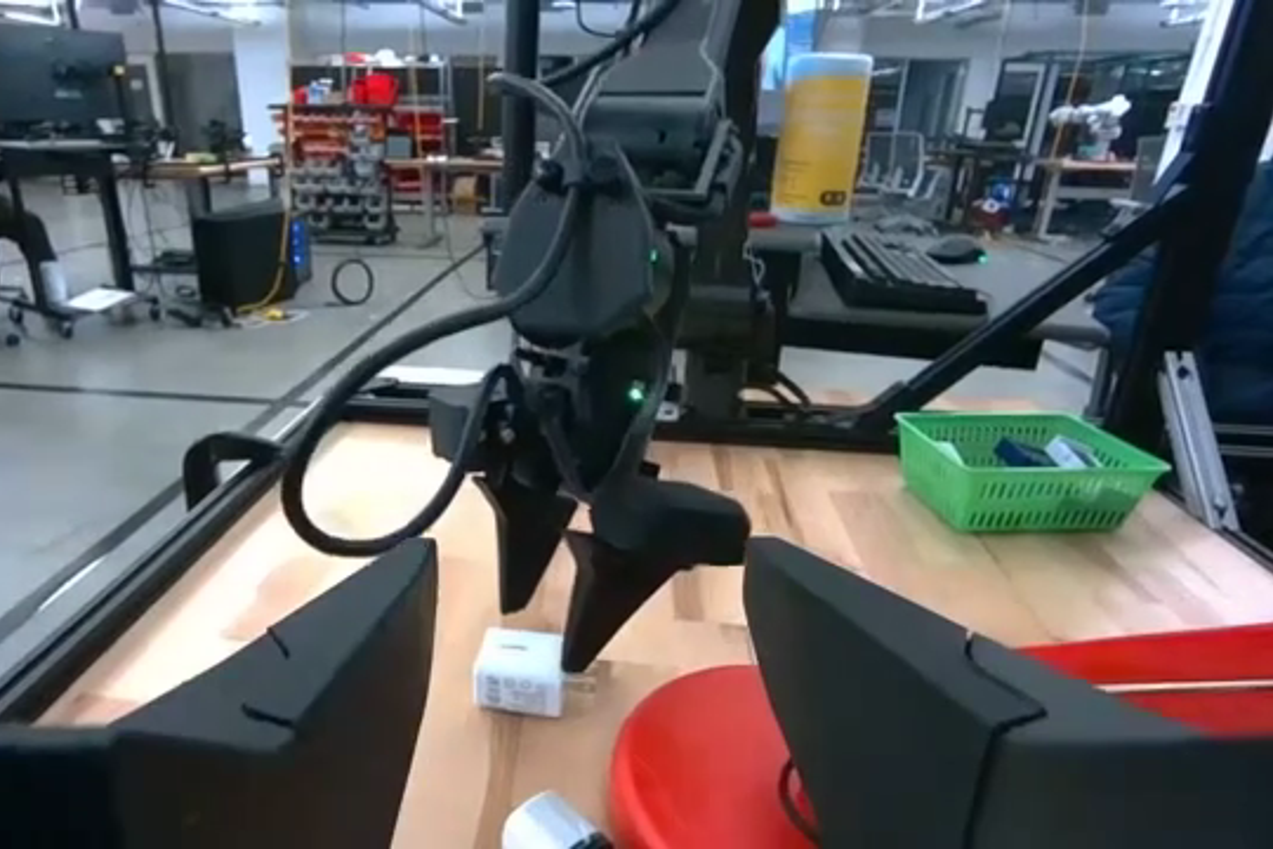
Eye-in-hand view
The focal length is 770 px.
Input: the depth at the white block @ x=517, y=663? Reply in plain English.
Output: The camera sees the white block @ x=517, y=663 at a depth of 372 millimetres.
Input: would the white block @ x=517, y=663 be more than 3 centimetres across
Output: Yes
